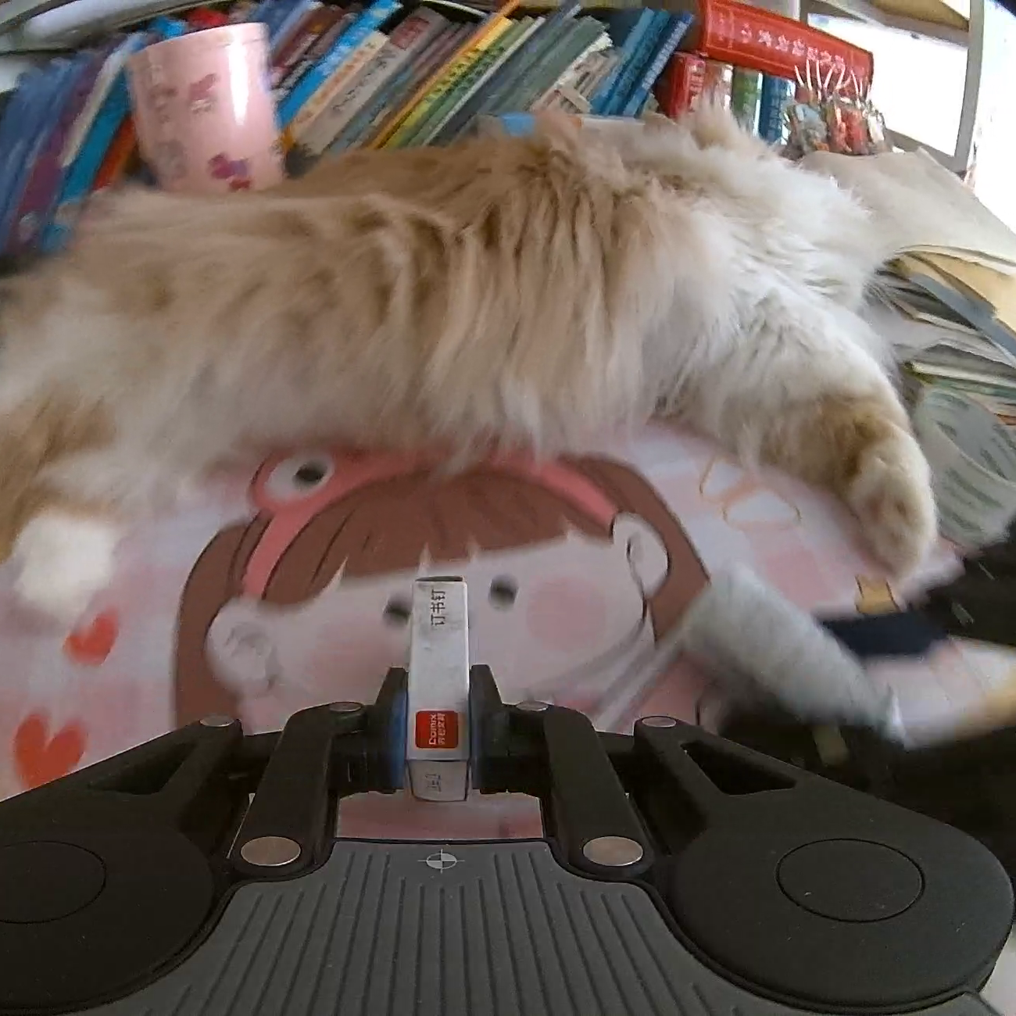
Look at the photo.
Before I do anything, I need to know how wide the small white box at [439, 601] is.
13 mm wide.
